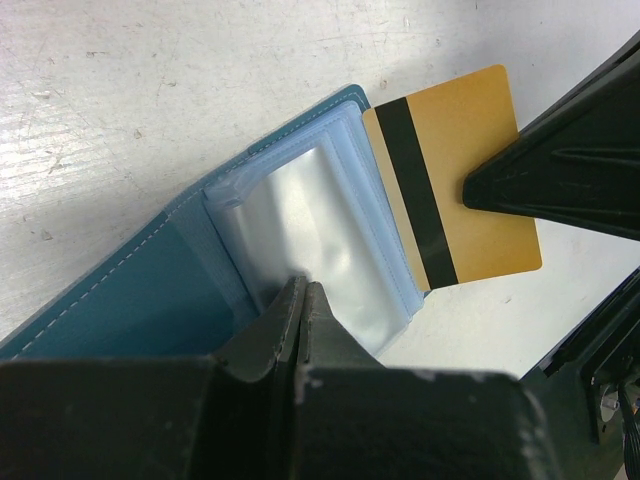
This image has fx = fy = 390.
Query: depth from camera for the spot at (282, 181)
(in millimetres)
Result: The camera is 140 mm from the spot at (282, 181).
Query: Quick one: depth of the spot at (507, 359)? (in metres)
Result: Looks like 0.241 m.
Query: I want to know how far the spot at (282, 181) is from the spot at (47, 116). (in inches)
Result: Estimated: 2.8 in.
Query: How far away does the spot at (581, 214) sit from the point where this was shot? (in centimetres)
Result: The depth is 13.3 cm.
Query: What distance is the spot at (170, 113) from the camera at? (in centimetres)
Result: 12.7 cm.
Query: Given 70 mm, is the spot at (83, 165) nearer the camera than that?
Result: no
